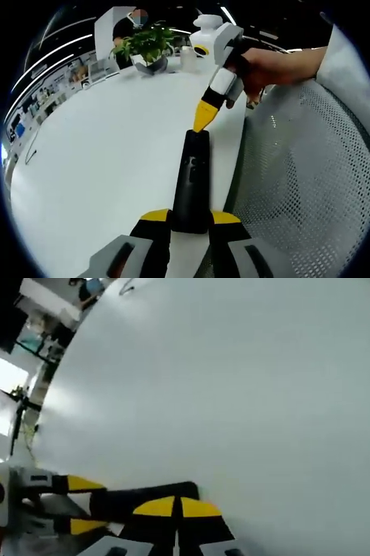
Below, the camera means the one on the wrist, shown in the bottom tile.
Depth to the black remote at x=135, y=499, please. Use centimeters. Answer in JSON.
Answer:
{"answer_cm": 14.3}
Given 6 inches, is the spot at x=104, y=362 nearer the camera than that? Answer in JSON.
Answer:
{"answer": false}
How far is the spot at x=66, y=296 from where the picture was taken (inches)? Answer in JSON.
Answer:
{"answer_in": 86.6}
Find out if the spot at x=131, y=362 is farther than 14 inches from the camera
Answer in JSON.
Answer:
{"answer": false}
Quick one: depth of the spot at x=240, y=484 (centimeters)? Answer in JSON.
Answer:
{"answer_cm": 11.8}
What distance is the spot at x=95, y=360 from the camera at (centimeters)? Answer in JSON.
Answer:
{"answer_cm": 34.2}
